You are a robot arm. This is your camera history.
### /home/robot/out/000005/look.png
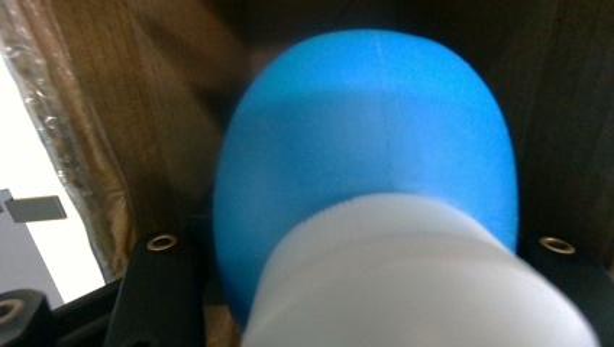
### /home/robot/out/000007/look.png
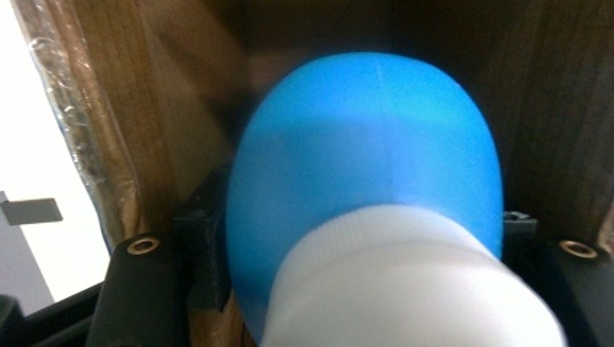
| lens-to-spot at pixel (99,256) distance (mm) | 277 |
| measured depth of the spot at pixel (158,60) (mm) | 76 |
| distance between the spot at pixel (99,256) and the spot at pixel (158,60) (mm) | 270 |
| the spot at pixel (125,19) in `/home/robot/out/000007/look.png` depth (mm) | 62 |
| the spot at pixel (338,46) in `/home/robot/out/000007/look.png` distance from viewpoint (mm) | 198 |
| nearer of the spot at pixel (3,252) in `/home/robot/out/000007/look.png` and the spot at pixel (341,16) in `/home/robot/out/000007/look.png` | spot at pixel (341,16) in `/home/robot/out/000007/look.png` |
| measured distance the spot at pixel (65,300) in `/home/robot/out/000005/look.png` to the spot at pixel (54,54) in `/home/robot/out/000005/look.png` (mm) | 353 |
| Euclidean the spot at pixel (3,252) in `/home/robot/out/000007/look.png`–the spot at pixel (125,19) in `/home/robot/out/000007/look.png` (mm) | 332 |
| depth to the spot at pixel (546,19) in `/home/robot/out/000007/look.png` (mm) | 75 |
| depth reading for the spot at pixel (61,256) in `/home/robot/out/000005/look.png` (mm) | 282 |
